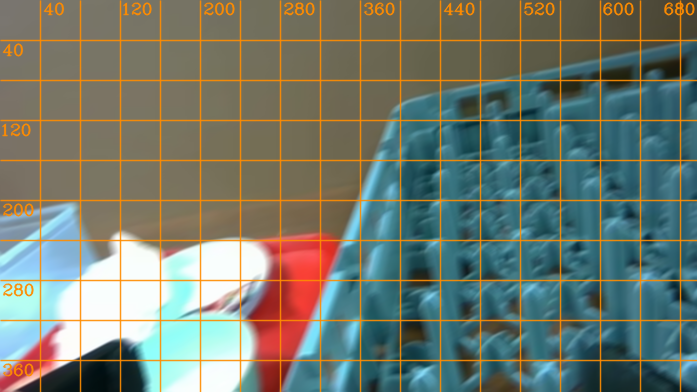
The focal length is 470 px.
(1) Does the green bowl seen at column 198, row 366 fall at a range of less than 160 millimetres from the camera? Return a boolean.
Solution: False
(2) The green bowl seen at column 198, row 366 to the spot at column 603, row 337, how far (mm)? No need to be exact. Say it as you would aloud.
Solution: Two hundred ninety-four millimetres.
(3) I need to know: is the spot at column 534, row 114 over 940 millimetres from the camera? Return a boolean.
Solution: False
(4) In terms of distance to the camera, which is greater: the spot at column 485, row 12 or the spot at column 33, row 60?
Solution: The spot at column 33, row 60.
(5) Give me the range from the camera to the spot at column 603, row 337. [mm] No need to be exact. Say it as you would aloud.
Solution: Two hundred ninety-eight millimetres.
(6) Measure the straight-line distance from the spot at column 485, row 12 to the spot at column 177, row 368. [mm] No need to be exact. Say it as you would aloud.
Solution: Four hundred eighty millimetres.
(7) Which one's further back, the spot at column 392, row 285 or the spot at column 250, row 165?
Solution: The spot at column 250, row 165.
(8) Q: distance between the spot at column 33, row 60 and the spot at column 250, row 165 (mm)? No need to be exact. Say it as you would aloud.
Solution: Three hundred twenty-nine millimetres.
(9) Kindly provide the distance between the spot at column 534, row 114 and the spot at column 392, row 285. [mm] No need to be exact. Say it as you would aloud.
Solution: Three hundred seven millimetres.
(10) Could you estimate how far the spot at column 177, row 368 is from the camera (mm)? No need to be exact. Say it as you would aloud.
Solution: Three hundred sixty-nine millimetres.
